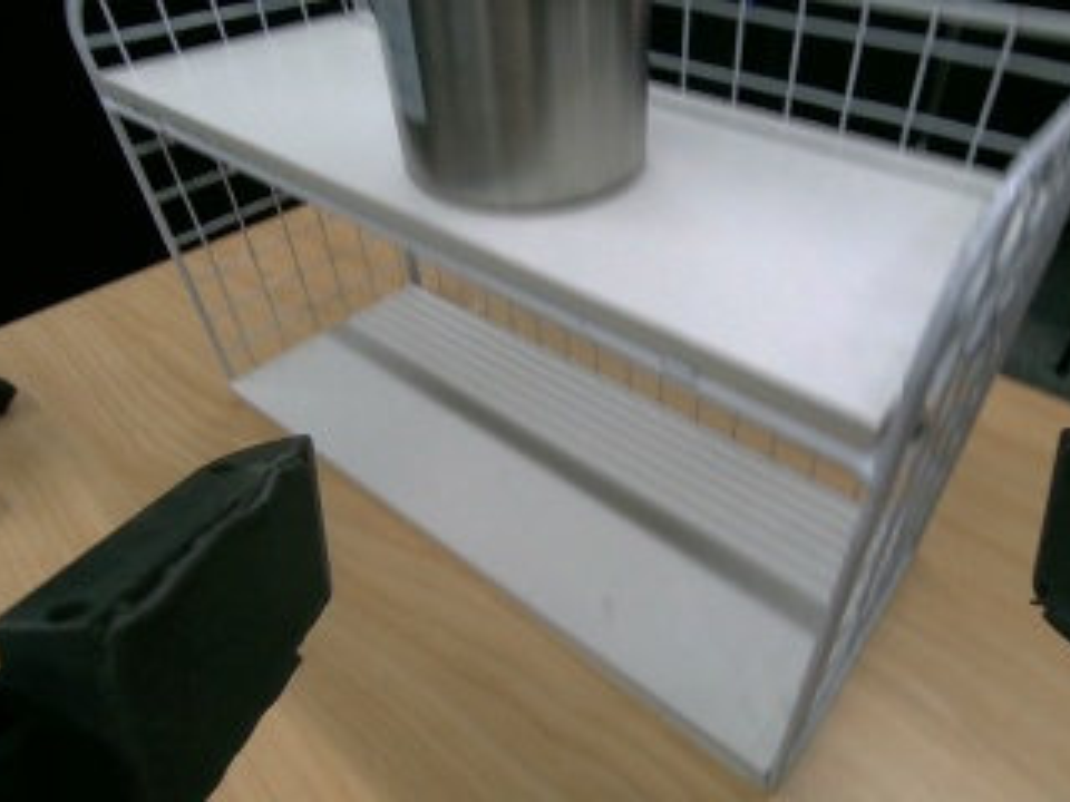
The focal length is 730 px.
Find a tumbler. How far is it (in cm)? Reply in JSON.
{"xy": [516, 91], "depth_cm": 21.0}
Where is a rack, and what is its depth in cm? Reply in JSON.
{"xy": [777, 235], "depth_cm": 22.6}
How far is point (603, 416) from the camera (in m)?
0.445
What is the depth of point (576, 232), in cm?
22.5
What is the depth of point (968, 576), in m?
0.374
